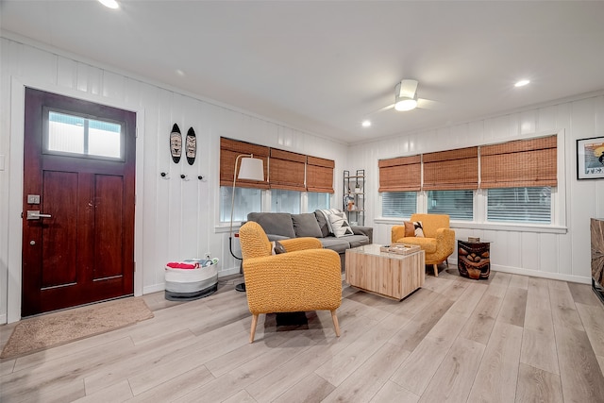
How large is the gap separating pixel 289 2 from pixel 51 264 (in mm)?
3115

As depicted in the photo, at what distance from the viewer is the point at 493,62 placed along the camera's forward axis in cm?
249

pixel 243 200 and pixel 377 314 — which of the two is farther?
pixel 243 200

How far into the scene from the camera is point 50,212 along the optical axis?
92.0 inches

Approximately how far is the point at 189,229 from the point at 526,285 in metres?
4.44

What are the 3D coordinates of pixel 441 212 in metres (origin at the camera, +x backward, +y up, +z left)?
(-4.52, -0.21, -2.56)

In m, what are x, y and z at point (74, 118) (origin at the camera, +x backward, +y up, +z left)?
(-2.47, 0.83, 2.29)

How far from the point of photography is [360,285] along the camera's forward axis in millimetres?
2930

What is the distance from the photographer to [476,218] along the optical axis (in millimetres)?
4117

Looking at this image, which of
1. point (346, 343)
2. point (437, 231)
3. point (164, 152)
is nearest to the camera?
point (346, 343)

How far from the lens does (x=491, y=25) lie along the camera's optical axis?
1977 millimetres

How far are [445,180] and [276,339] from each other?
396cm

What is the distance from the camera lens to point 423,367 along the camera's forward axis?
5.20ft

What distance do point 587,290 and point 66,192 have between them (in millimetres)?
5919

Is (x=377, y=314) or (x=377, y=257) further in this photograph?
(x=377, y=257)

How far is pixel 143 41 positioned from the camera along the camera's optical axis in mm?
2230

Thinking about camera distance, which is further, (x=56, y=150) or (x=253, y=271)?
(x=56, y=150)

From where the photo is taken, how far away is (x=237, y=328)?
6.79 ft

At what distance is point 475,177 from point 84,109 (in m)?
5.35

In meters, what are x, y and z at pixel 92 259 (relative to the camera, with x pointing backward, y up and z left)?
(-2.55, -0.60, 2.17)

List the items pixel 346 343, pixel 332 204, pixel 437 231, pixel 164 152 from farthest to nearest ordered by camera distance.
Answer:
1. pixel 332 204
2. pixel 437 231
3. pixel 164 152
4. pixel 346 343

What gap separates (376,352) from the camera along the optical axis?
68.6 inches

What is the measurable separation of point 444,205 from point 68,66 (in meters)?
5.50
